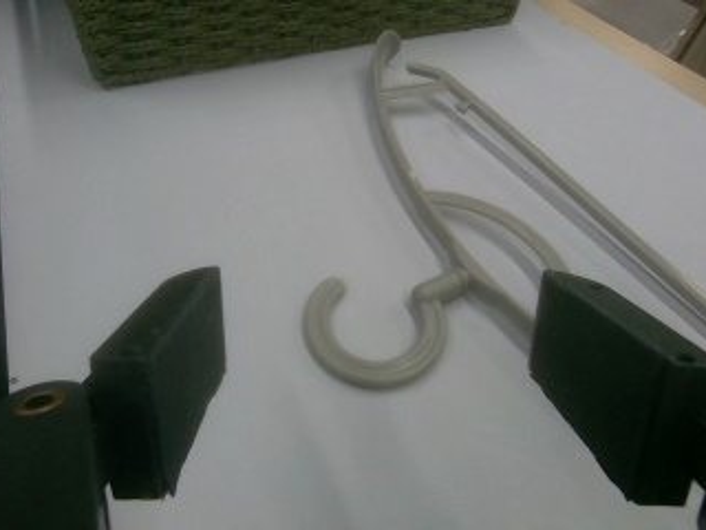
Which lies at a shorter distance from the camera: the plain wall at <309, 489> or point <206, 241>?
Not found.

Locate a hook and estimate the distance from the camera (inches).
<376, 374>, 8.1 inches

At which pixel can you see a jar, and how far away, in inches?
Jar not found.

